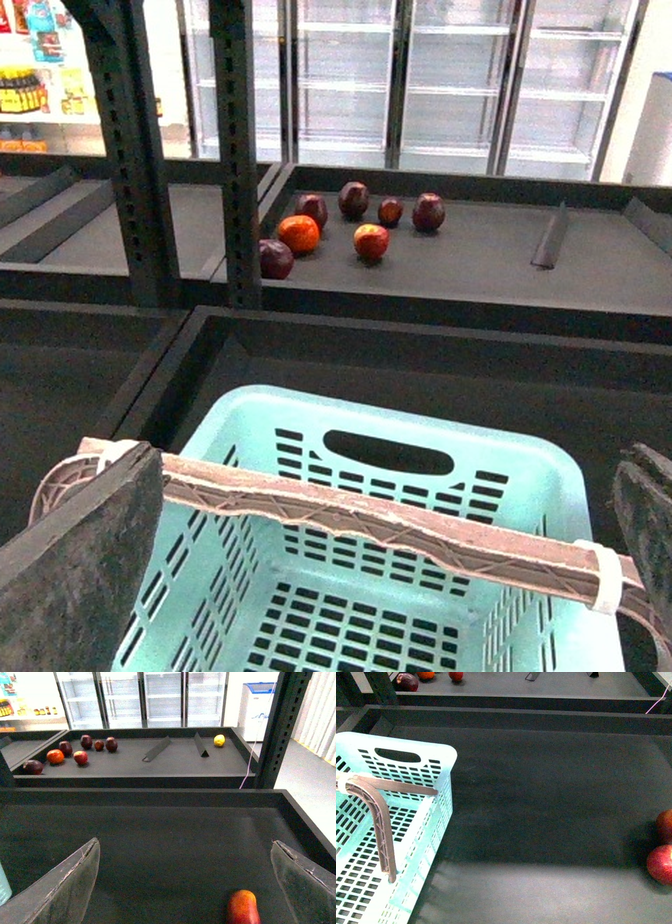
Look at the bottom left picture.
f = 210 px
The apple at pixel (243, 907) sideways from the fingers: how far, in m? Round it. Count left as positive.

-0.15

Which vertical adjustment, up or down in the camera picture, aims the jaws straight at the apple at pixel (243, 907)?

down

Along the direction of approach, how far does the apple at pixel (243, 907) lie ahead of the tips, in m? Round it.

0.18

